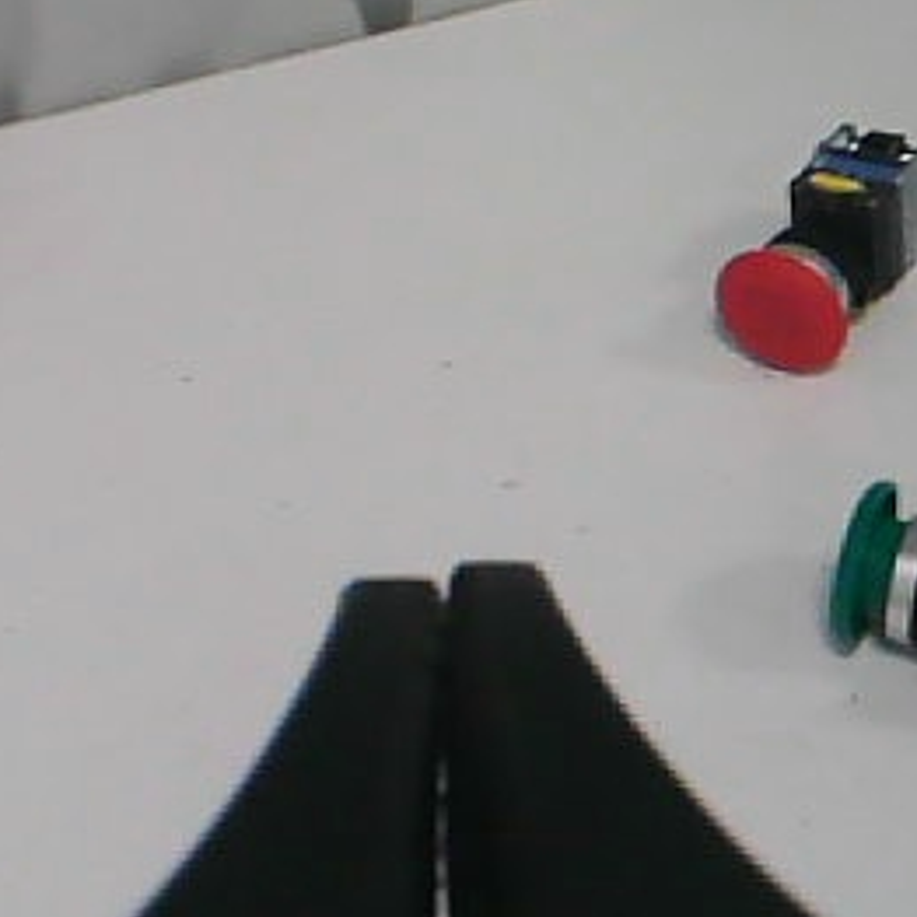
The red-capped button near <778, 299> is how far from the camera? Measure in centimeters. 46 centimeters.
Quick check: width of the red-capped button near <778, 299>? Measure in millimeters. About 37 millimeters, judging by the image.
